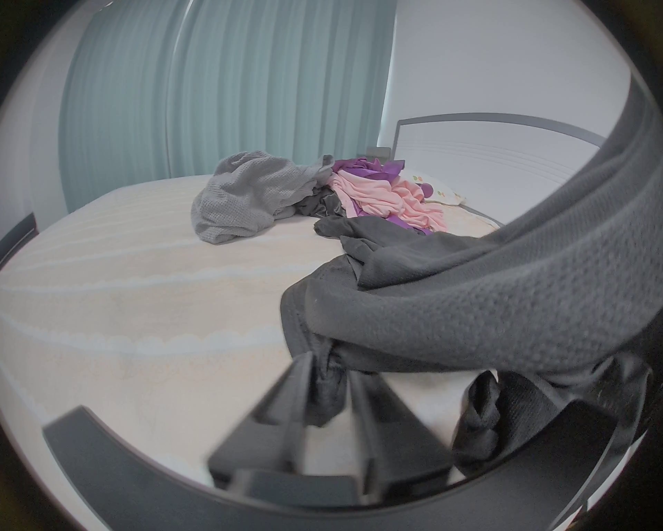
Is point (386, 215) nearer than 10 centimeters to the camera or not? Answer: No
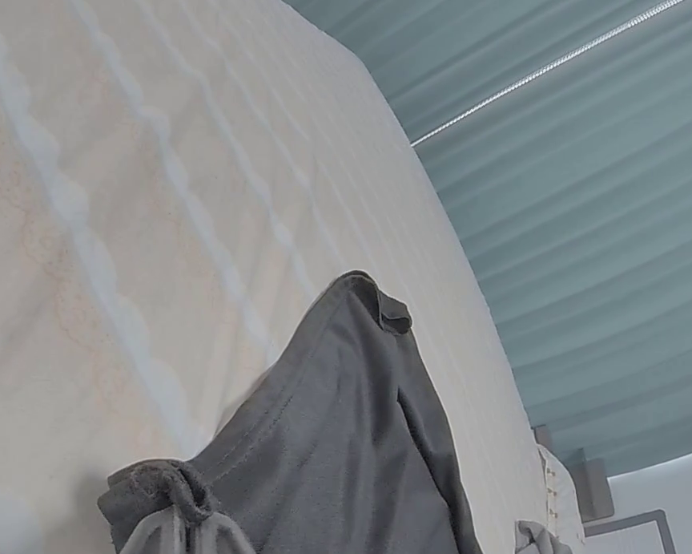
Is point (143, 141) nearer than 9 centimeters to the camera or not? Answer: No
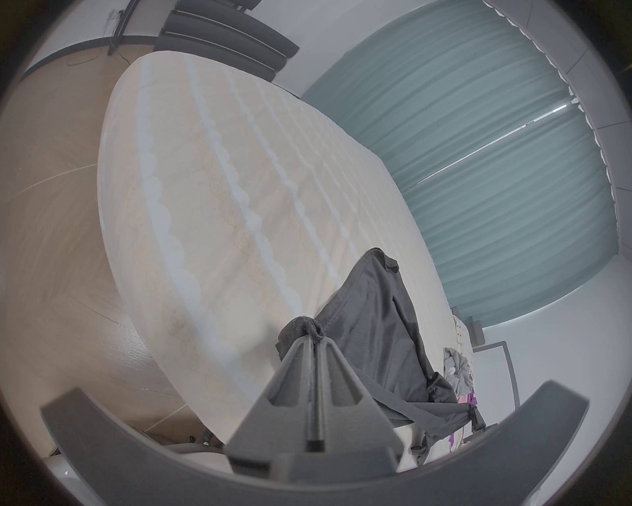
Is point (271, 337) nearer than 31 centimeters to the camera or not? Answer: Yes
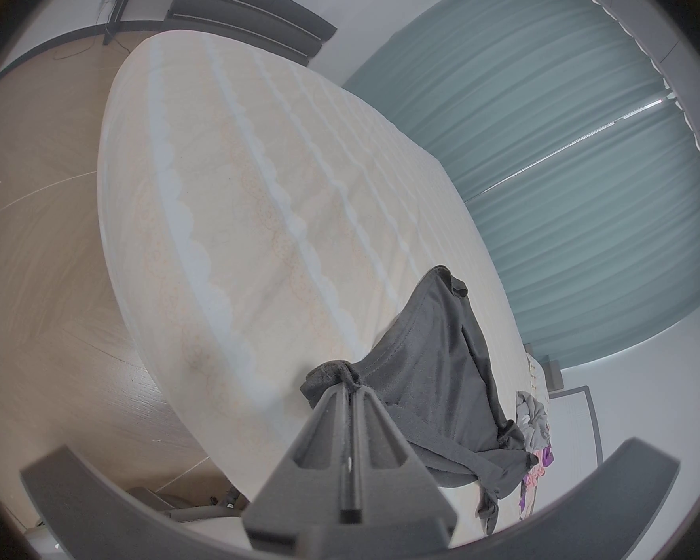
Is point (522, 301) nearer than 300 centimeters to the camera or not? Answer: Yes
